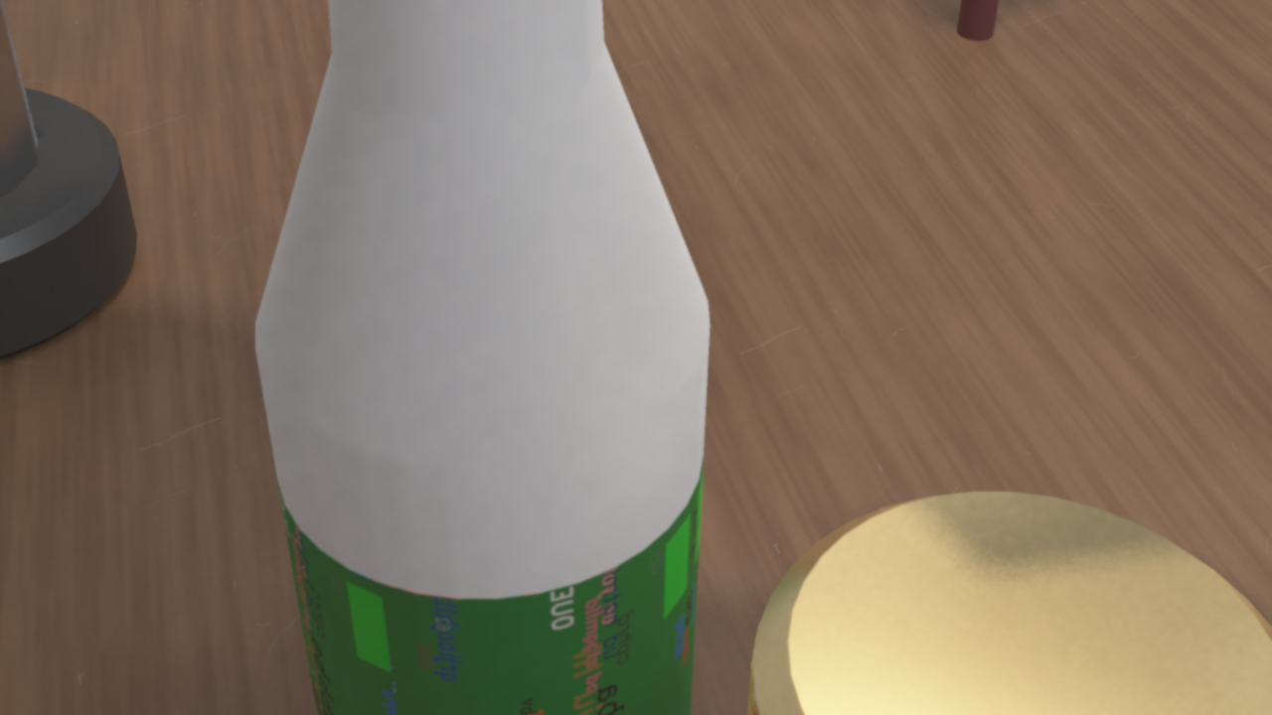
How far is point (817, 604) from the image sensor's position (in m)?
0.20

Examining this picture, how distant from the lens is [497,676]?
0.712 ft

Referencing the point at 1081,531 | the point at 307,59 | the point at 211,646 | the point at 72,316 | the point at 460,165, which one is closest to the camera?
the point at 460,165

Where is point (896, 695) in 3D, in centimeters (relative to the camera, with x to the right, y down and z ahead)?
(3.0, 3.9, 18.7)

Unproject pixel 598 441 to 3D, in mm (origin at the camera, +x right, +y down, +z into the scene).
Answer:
(-4, 10, 197)

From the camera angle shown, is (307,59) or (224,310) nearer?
(224,310)

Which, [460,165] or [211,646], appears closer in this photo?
[460,165]

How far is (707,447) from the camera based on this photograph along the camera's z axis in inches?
15.91

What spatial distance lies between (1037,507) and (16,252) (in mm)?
292

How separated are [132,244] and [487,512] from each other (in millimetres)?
290

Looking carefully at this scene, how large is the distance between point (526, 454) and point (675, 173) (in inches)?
12.53

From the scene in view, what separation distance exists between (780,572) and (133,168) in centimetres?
25.3

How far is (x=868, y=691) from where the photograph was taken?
0.615 feet

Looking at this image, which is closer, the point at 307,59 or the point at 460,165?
the point at 460,165

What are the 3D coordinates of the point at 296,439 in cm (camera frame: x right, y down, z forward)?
(-4.2, 1.0, 20.4)

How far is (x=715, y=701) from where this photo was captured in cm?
34.1

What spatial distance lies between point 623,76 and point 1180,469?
0.24m

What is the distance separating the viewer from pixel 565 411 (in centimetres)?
19.4

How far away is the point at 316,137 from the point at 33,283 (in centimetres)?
25.4

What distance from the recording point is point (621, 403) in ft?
0.65

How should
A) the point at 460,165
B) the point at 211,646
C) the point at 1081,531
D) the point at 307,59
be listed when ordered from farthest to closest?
the point at 307,59, the point at 211,646, the point at 1081,531, the point at 460,165

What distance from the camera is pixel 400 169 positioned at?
18.3cm

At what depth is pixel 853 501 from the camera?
38.9 centimetres
